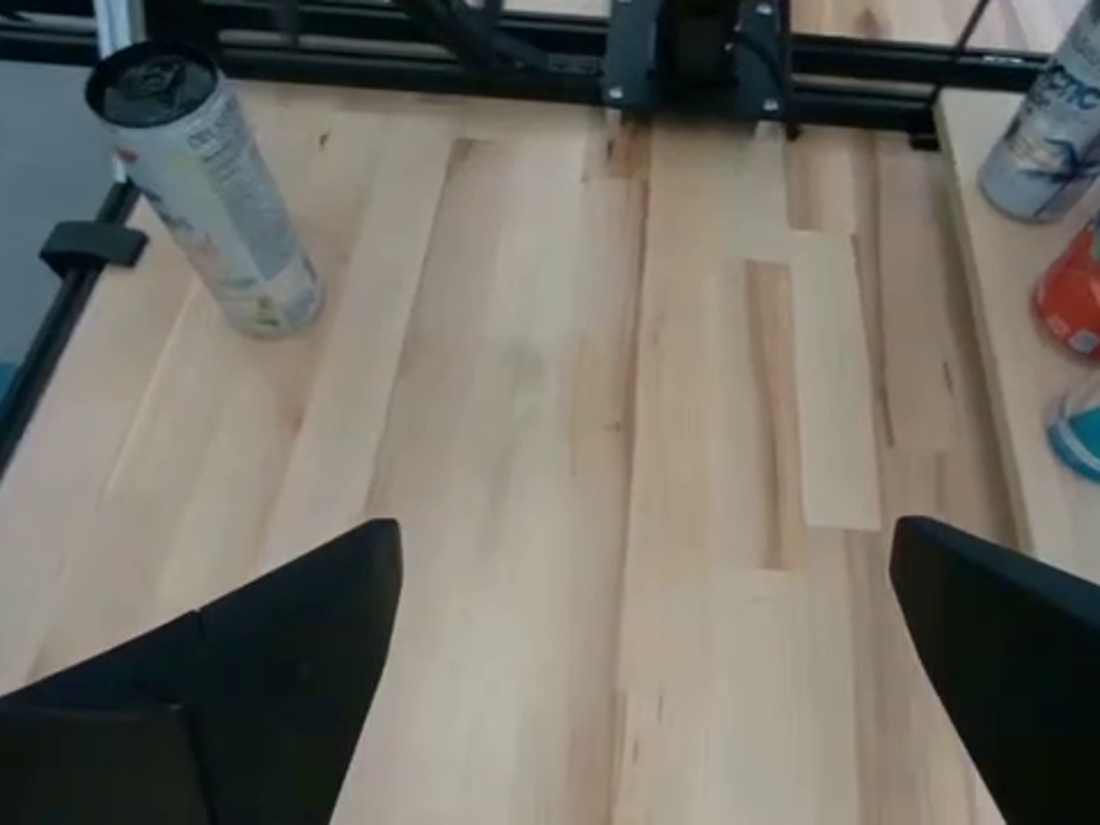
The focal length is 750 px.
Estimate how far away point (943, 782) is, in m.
0.337
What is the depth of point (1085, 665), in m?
0.070
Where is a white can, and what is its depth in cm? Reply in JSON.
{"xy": [166, 104], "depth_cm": 30.8}
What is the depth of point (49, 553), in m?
0.374
